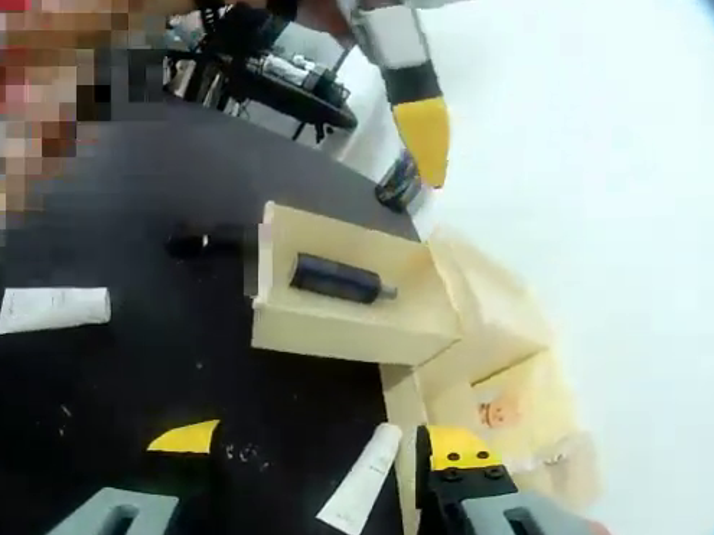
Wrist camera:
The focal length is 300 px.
Query: which of the open drawer near column 344, row 317 and the dark bottle near column 336, row 277 does the camera see from farther away
Result: the dark bottle
Query: Give me the depth of the white tube near column 358, row 479. [centimetres]
Result: 22 centimetres
Query: Pixel column 524, row 84 is further than pixel column 266, row 429 by how much (centimetres)?
Result: 30 centimetres
Query: Let me know whether pixel column 189, row 492 is farther from the camera than 2.2 centimetres.
Result: yes
Query: depth check: pixel column 543, row 68 vs pixel column 225, row 322, which is farther
Result: pixel column 543, row 68
Query: In this picture, how far from the camera is pixel column 316, row 467 (centimetres)?
Result: 22 centimetres
